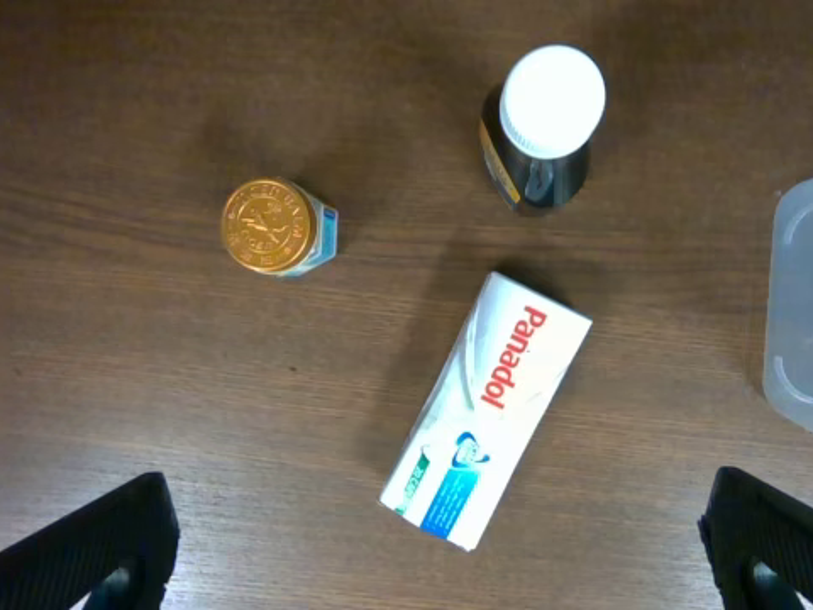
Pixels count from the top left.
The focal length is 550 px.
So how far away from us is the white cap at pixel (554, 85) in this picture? 16.2 cm
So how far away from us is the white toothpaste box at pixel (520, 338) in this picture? 24.6 cm
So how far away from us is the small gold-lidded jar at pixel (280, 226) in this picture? 22.7 cm
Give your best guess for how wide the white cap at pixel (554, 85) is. 3.2 cm
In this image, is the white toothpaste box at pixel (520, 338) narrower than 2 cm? No
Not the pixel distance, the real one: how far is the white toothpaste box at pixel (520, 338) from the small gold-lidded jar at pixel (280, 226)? 11.4 cm
